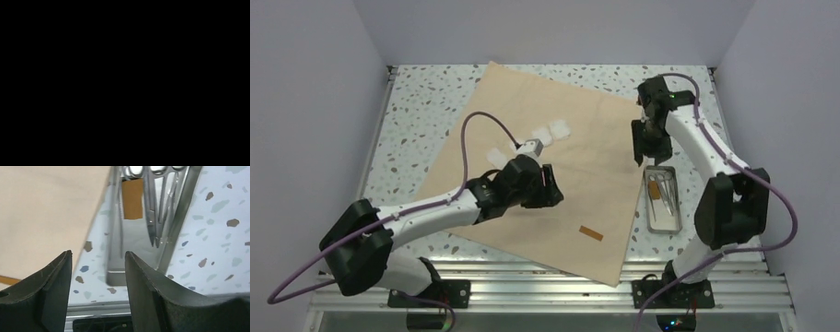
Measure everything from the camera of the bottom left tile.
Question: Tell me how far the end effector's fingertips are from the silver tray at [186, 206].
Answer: The silver tray at [186, 206] lies roughly 153 mm from the fingertips.

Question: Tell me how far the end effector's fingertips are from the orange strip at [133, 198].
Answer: The orange strip at [133, 198] lies roughly 128 mm from the fingertips.

